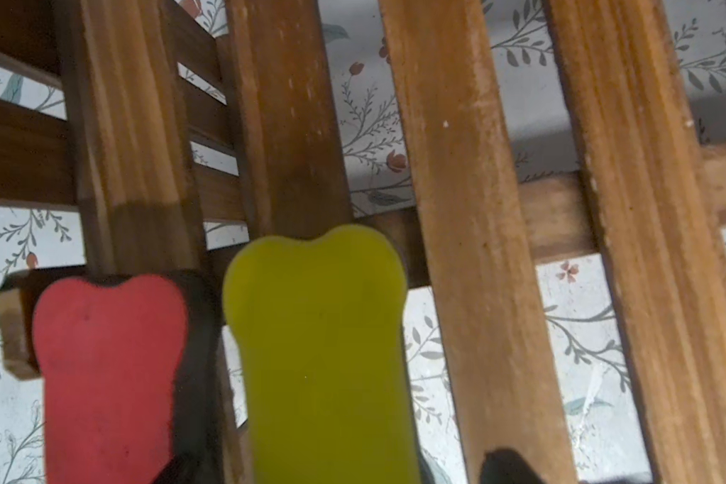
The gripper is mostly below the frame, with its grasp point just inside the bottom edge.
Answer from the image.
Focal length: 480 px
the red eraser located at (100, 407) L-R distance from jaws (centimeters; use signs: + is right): -5.2
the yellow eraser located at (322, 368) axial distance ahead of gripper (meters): 0.011
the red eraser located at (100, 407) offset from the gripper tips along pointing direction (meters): 0.012
